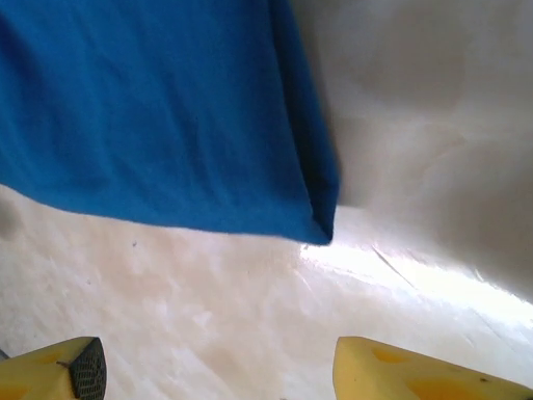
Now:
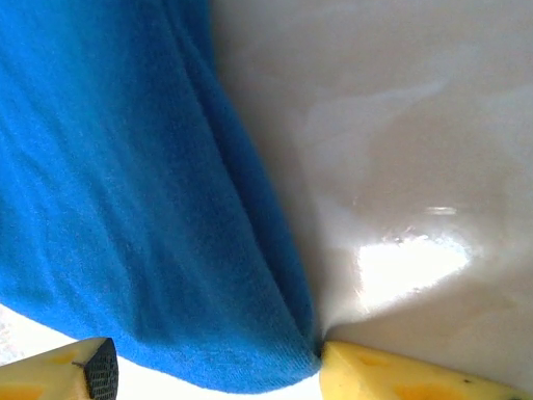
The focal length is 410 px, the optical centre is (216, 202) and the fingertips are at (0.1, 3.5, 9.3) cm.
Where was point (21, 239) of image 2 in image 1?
[79, 139]
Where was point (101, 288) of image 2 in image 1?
[155, 159]
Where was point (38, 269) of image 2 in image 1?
[94, 161]
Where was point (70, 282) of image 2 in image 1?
[126, 161]
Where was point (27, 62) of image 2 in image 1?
out of view
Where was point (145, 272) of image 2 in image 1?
[197, 137]
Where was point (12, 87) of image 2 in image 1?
out of view
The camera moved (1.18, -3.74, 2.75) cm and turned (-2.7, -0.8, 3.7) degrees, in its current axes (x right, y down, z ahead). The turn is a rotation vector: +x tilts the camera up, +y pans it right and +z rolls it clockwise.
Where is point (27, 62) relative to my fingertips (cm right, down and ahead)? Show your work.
In image 1: out of view, so can't triangulate
Depth by eye ≈ 9.1 cm
Right of the camera = (x - centre x) * depth / focal length = (27 - 216) * 9.1 / 410 = -4.2 cm
Down from the camera = (y - centre y) * depth / focal length = (62 - 202) * 9.1 / 410 = -3.1 cm
From the fingertips = (right, down, depth) - fingertips = (-4.2, -3.1, 9.1) - (0.1, 3.5, 9.3) = (-4.3, -6.6, -0.2) cm
Would the fingertips close on that exact spot? no
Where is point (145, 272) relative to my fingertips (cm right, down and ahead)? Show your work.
In image 1: (197, 137)
Lens distortion: small
With the camera's turn undone = (197, 137) rotated by (2.7, 0.8, -3.7) degrees = (198, 118)
Disparity in y = 118 - 272 = -154 px
Pixels from centre = 118 - 202 = -84 px
Depth = (focal length * move down - pixels from centre * move ahead) / disparity = (410 * (-3.74) - (-84) * 2.75) / (-154) = (-1533.4 - (-231)) / (-154) = -1302.4 / (-154) = 8.5 cm
Right of the camera = (x - centre x) * depth / focal length = (145 - 216) * 8.5 / 410 = -1.5 cm
Down from the camera = (y - centre y) * depth / focal length = (272 - 202) * 8.5 / 410 = 1.5 cm
From the fingertips = (right, down, depth) - fingertips = (-1.5, 1.5, 8.5) - (0.1, 3.5, 9.3) = (-1.6, -2.0, -0.8) cm
Would the fingertips close on that exact spot? no
